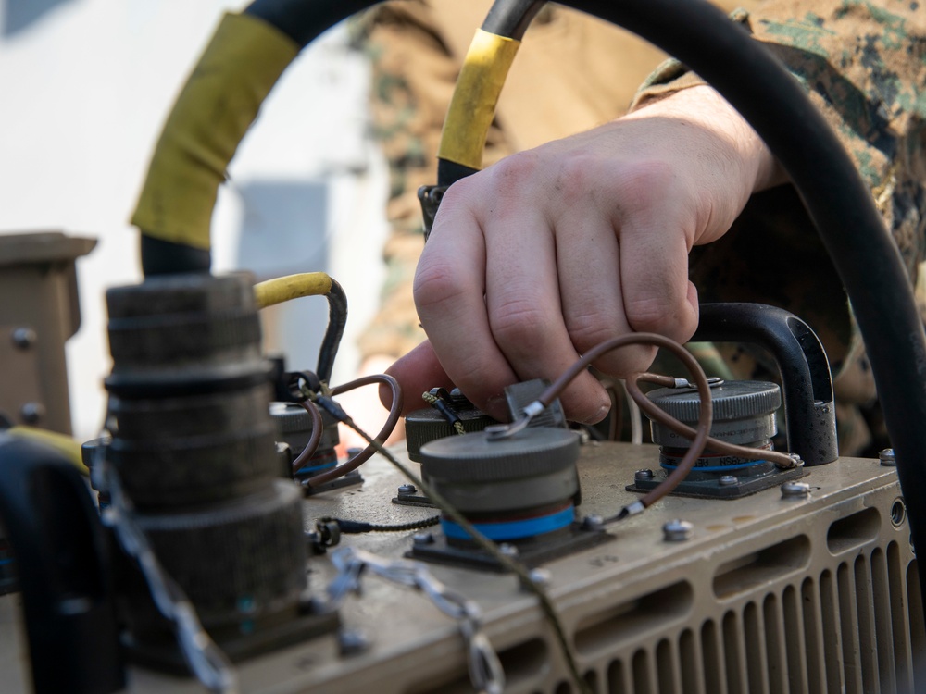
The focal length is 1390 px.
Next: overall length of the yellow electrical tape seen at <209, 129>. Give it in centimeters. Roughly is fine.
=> ~8cm.
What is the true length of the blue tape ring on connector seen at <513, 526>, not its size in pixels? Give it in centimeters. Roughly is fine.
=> ~5cm.
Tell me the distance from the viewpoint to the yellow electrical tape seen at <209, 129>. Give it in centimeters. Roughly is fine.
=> ~45cm.
